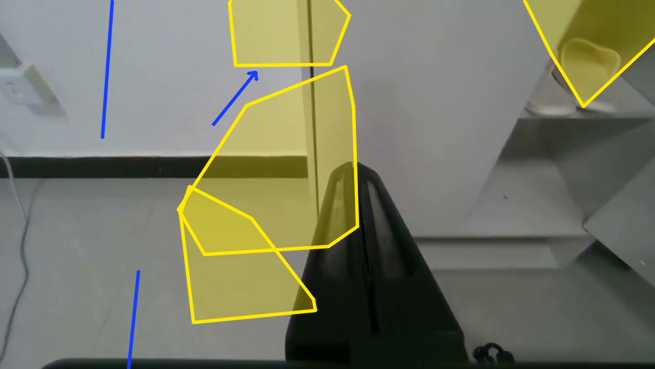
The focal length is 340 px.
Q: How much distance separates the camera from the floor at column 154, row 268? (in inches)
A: 27.2 inches.
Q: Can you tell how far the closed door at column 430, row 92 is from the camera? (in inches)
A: 14.4 inches.
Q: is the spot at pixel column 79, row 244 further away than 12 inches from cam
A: Yes.
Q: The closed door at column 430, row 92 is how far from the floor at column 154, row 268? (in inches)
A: 24.9 inches.
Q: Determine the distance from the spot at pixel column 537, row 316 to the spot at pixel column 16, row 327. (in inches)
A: 39.3 inches.
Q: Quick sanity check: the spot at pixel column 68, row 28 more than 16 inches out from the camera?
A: Yes.
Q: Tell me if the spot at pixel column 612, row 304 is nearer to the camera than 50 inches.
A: Yes.
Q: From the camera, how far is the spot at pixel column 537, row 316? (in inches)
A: 25.4 inches.
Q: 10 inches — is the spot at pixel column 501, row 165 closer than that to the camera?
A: No.
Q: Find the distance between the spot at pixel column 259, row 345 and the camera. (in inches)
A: 23.8 inches.
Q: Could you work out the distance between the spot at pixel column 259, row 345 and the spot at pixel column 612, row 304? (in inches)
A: 27.5 inches.
